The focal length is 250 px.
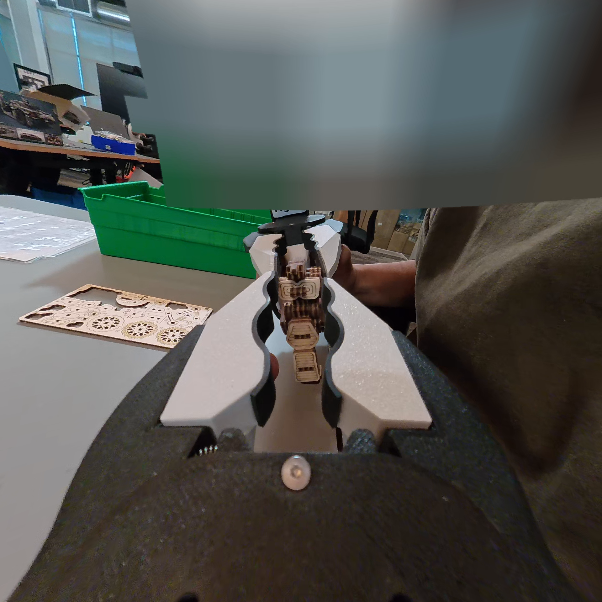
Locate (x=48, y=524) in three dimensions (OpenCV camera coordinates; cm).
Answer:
(-13.4, 11.9, 13.4)

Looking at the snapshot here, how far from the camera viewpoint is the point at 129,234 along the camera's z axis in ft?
1.33

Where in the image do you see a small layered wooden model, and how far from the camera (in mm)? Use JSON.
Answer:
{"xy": [301, 329], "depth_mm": 145}

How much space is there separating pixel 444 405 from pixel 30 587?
87mm

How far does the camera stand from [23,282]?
310 mm

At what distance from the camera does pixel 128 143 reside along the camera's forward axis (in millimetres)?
2395

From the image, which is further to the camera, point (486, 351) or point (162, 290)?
point (162, 290)

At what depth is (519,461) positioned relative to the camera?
0.492ft

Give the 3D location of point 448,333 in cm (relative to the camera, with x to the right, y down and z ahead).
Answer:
(13.3, 2.9, 22.7)

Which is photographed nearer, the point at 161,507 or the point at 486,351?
the point at 161,507

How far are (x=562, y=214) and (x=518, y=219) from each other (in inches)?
1.30

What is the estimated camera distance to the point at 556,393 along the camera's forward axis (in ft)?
0.44

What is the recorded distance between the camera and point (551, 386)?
0.14 metres

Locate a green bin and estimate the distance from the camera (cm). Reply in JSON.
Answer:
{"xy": [163, 228], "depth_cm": 40.3}

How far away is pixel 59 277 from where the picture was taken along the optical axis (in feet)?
1.10

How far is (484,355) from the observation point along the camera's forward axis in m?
0.18

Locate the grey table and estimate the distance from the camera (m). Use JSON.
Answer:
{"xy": [65, 407], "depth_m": 0.189}

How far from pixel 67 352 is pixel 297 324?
0.768 feet

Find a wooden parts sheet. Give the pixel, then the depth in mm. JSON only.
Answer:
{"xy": [114, 316], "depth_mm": 289}

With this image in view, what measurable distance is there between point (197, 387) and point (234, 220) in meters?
0.37

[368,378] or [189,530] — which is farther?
[368,378]
